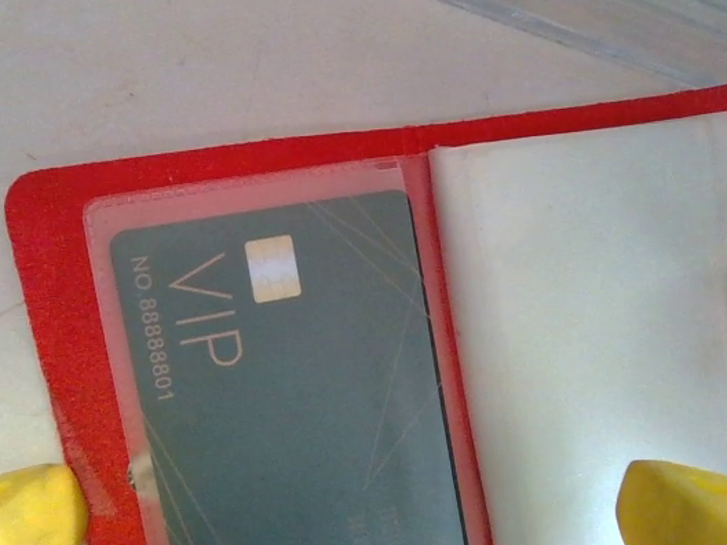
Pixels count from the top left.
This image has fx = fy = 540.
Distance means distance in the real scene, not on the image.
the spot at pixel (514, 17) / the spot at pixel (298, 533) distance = 116 mm.
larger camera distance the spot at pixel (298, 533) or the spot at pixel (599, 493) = The spot at pixel (599, 493).
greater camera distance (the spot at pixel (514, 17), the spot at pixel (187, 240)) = The spot at pixel (514, 17).
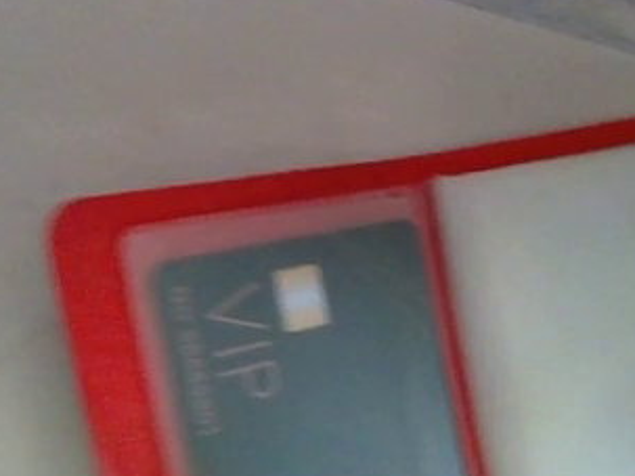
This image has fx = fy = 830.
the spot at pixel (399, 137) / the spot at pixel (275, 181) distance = 32 mm.
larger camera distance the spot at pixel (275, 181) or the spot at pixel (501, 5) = The spot at pixel (501, 5).
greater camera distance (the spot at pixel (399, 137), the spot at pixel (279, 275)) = The spot at pixel (399, 137).
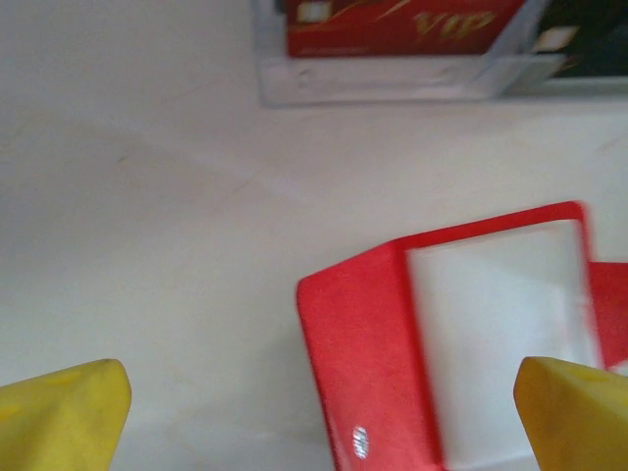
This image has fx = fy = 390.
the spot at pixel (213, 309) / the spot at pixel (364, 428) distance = 84 mm.
